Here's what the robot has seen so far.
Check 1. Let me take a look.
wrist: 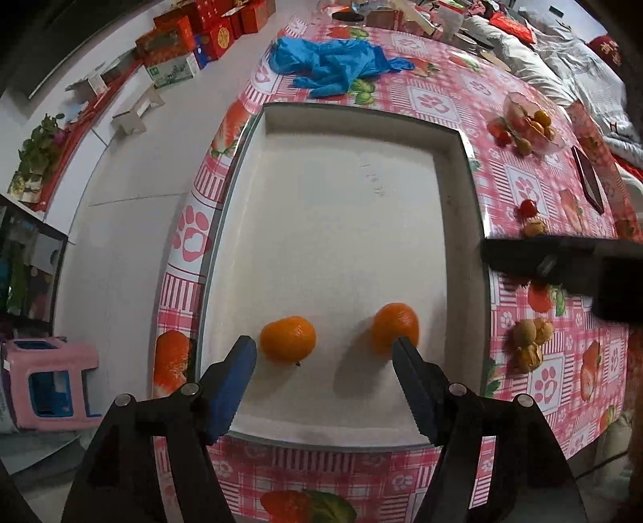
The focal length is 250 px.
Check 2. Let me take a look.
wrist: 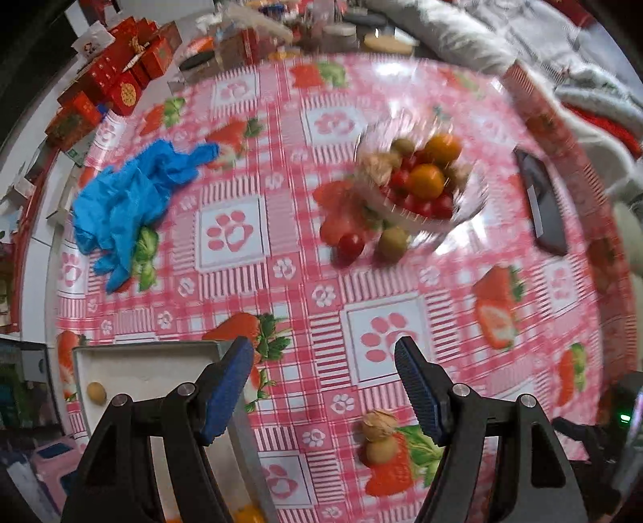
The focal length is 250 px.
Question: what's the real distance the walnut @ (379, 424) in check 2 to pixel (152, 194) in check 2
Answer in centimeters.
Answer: 31.4

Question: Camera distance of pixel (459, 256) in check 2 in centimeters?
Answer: 21.9

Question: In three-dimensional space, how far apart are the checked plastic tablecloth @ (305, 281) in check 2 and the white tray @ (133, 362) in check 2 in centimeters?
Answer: 20.1

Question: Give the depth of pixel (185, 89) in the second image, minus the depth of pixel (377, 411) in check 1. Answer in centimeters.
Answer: 11.8

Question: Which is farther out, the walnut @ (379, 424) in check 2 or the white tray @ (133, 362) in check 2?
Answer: white tray

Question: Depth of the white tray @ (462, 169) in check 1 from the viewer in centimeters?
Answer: 20.4

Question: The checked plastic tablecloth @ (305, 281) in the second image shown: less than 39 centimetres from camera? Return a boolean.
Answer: true

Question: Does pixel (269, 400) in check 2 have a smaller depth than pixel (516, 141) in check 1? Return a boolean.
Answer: true

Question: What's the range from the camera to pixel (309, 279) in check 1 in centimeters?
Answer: 19.6

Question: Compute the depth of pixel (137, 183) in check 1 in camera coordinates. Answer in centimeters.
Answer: 86.5

